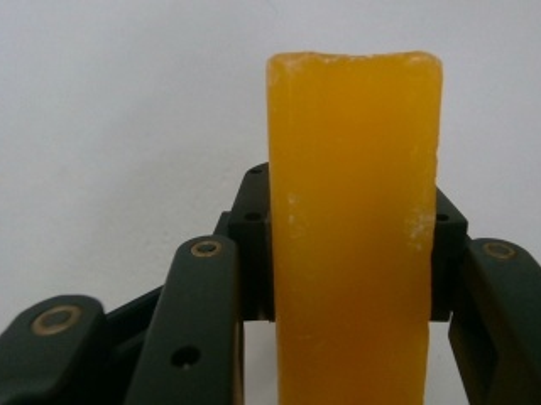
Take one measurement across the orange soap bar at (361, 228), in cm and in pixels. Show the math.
Actual size ≈ 3.3 cm
Edge pixels: (273, 228), (433, 228)
Size in the image = 433 − 273 = 160 px
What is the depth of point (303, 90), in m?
0.068
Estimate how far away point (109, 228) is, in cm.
17.0
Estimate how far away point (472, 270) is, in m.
0.073
